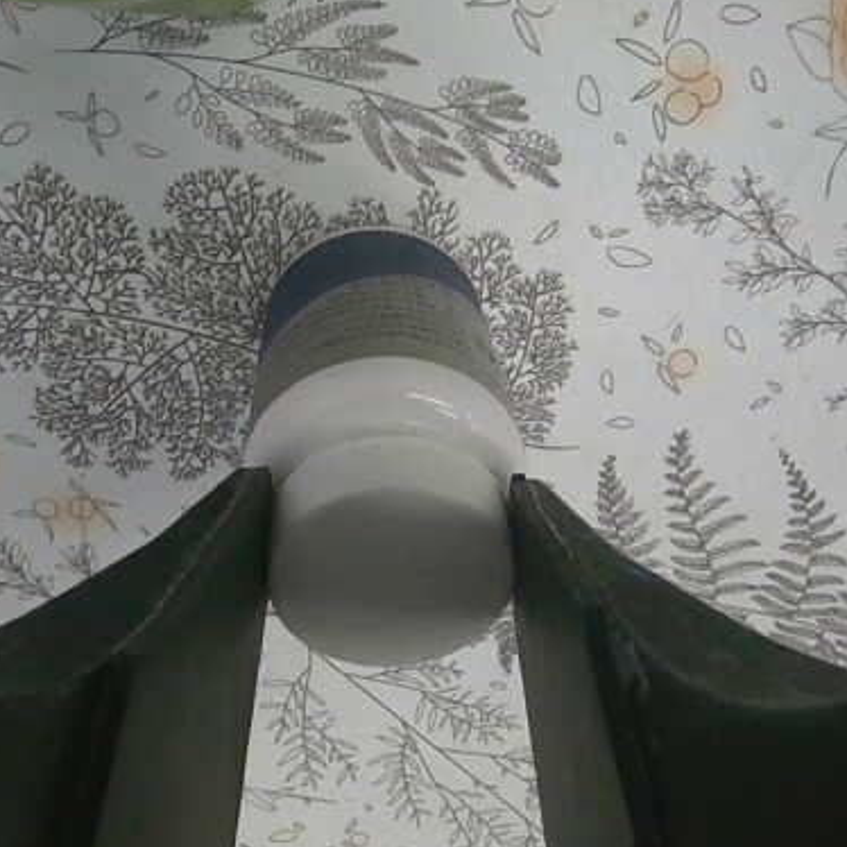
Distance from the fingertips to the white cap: 2 cm.
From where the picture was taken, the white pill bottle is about 14 cm away.
